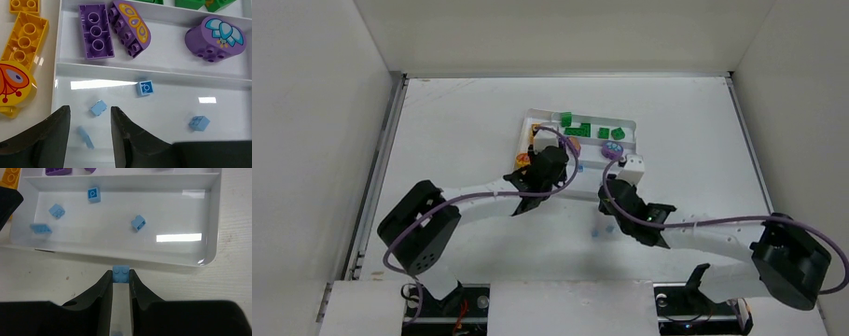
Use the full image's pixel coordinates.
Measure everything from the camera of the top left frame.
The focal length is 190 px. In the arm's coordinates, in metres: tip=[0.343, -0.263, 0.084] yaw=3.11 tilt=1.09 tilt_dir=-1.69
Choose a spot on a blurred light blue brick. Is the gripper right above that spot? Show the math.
Blurred light blue brick: at (85, 137)
Spot straight below the gripper: (85, 115)
Offset right in the image ≈ 0.002 m
Offset up in the image ≈ -0.024 m
Image right, in the arm's axes = (cos(yaw), sin(yaw)) = (cos(3.11), sin(3.11)) = (-1.000, 0.032)
Image up, in the arm's axes = (-sin(yaw), cos(yaw)) = (-0.032, -1.000)
Move = offset right × image right + offset up × image up = 0.002 × (-1.000, 0.032) + (-0.024) × (-0.032, -1.000) = (-0.001, 0.024) m
Goal = tip + move = (0.343, -0.263) + (-0.001, 0.024) = (0.342, -0.239) m
Length of the move = √((-0.001)² + 0.024²) = 0.024 m
Lined up (within 0.02 m)? 0.024 ≥ 0.02, so no
